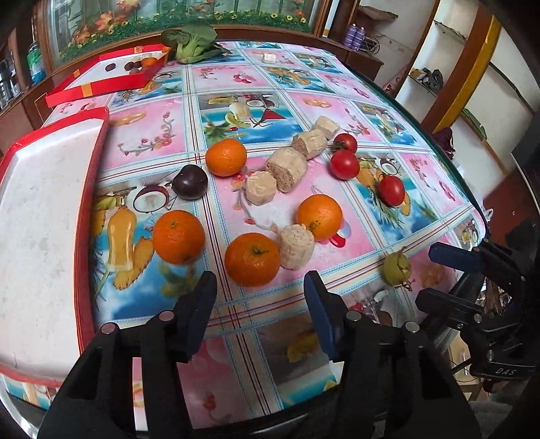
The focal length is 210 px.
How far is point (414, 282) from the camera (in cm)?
15.2
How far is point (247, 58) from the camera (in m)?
0.385
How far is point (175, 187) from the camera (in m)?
0.150
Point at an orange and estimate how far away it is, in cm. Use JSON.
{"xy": [252, 259], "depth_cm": 11.7}
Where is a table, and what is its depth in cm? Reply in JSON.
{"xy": [388, 125], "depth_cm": 31.8}
